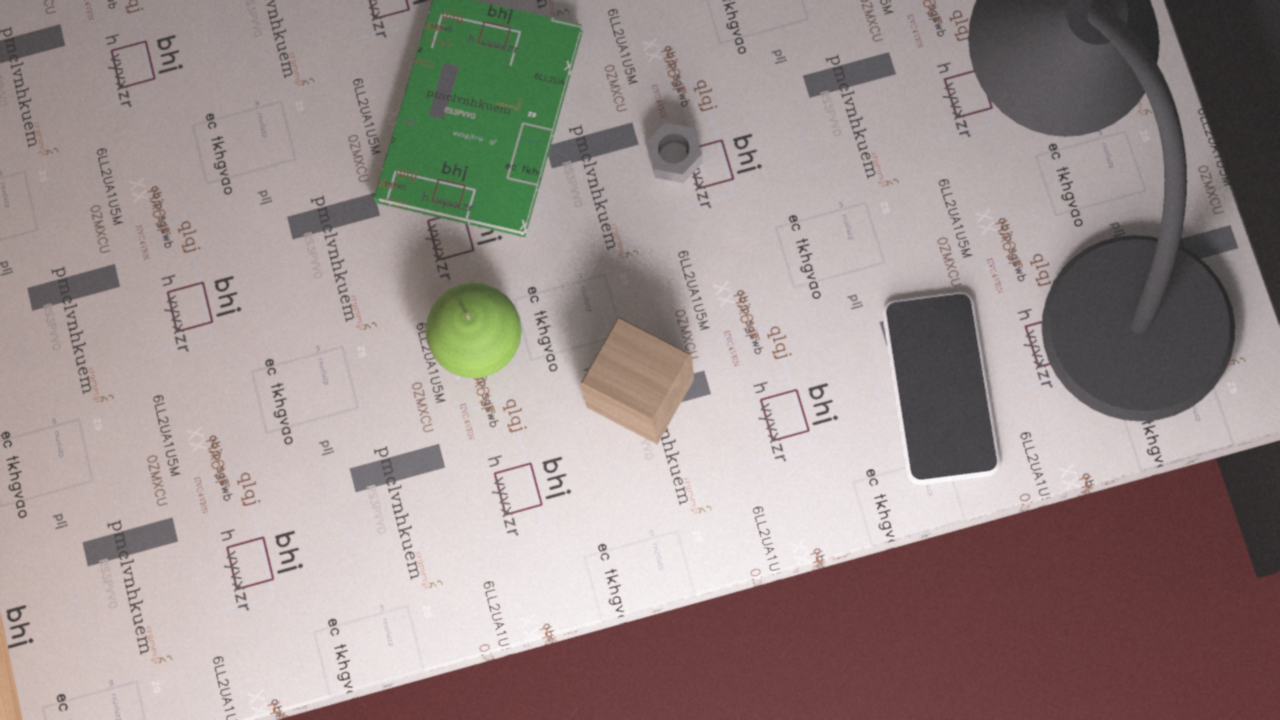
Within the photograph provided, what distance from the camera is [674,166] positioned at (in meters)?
1.957

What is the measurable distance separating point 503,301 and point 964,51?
1.358 ft

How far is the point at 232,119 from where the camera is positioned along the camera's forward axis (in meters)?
2.006

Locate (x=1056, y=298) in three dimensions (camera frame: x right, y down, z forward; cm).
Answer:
(31.1, -4.6, 191.8)

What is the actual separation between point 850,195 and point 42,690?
27.96 inches

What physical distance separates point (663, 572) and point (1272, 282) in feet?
2.244

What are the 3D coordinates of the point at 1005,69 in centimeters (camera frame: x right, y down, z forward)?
(24.1, -19.1, 169.1)

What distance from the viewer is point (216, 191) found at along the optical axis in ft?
6.531

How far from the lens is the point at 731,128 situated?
6.509 feet

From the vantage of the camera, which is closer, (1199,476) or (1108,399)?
(1108,399)

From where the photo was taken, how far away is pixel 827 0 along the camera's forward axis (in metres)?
2.008

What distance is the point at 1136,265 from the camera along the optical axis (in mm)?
1921

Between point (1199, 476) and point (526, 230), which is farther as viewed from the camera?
point (1199, 476)

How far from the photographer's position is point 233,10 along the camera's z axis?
203.0 centimetres

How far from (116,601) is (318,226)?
324 millimetres

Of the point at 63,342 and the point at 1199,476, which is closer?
the point at 63,342

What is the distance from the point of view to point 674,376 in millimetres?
1858
